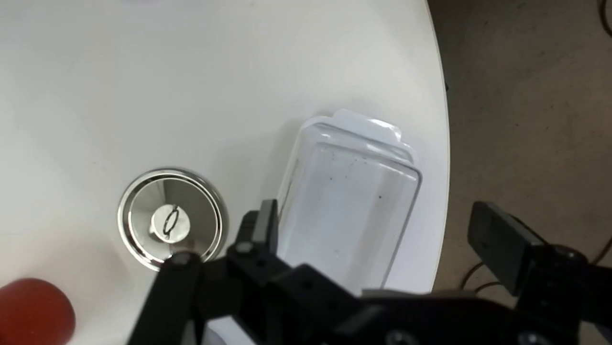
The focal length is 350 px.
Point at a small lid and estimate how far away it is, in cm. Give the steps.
Pixel: (170, 214)
Edges: (119, 227), (224, 206)
Size in pixels = sqrt((224 - 119)^2 + (227 - 206)^2) = 107 px
True size: about 10.1 cm
Distance from the camera = focal length * true size / size in pixels = 350 * 10.1 / 107 = 33.0 cm
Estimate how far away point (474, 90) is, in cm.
104.0
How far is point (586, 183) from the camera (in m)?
1.07
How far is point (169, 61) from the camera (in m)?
0.30
